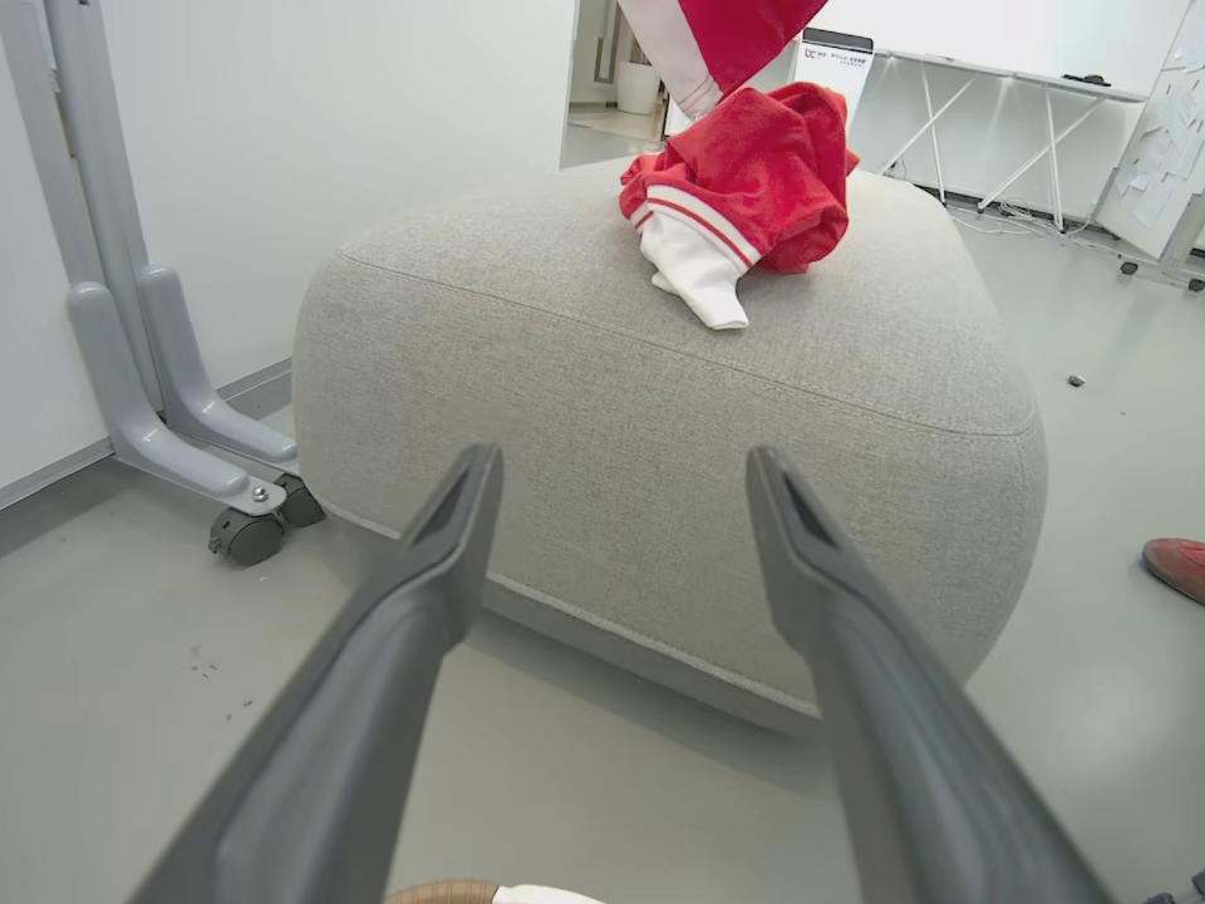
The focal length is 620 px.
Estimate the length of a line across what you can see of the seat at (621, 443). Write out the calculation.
Real size ≈ 52.4 cm
Opposite edges: (295, 428), (1046, 463)
Apparent size = √((1046 − 295)² + (463 − 428)²) = 752 px
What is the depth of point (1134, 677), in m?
0.624
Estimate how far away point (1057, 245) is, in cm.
267.5
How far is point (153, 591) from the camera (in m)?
0.547
